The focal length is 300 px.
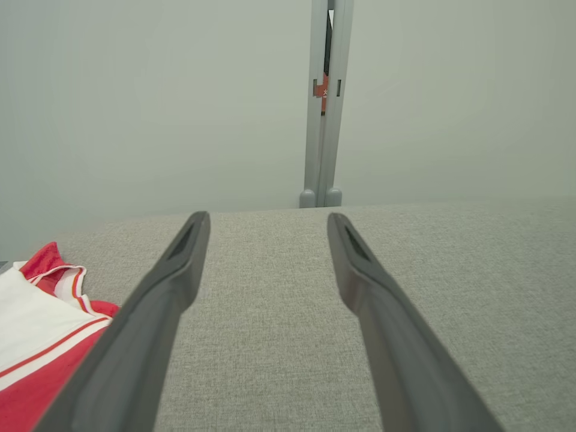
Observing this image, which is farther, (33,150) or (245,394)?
(33,150)

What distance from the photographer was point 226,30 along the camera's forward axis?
21.47 inches

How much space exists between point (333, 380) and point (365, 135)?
23.77 inches

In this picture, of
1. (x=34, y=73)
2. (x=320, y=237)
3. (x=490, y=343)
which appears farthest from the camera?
(x=34, y=73)

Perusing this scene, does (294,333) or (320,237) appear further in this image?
(320,237)

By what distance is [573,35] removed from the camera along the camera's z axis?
25.96 inches

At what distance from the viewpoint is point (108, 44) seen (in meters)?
0.52

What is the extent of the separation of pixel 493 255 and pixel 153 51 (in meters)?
0.64

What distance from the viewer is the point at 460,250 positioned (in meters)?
0.32

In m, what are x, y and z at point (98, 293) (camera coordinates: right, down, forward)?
(-0.176, 0.073, 0.256)

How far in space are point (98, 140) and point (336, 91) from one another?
21.10 inches

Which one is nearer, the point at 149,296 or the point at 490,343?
the point at 149,296

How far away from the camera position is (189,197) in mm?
704

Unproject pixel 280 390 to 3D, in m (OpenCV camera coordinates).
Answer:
(-0.005, 0.112, 0.190)

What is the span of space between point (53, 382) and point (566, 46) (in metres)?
1.04

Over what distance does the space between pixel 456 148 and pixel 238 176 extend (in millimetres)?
539

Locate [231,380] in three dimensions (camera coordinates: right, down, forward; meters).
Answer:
(-0.037, 0.110, 0.194)

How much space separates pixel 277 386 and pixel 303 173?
1.894 feet

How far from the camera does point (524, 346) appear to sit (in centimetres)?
22.4

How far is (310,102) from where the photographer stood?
25.34 inches

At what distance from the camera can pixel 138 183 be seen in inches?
26.15

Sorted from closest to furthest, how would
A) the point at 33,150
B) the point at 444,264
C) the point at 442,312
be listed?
the point at 442,312 < the point at 444,264 < the point at 33,150

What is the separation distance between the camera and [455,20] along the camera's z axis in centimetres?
60.5
